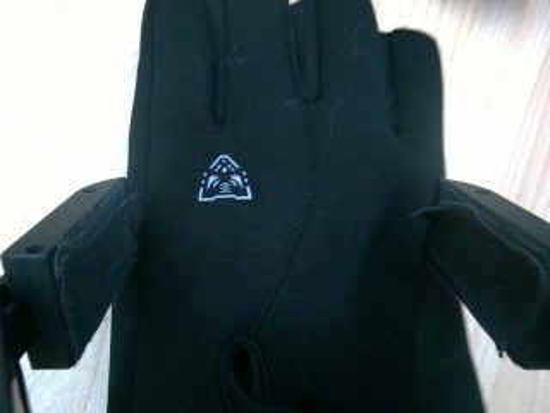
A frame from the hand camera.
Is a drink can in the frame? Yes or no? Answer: no
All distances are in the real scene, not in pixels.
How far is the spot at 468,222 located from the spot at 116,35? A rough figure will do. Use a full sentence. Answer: A string stretched from the spot at 468,222 to the spot at 116,35 would measure 14 centimetres.
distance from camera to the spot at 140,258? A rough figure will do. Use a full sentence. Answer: The camera sees the spot at 140,258 at a depth of 11 centimetres.
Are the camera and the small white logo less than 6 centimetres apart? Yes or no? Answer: no
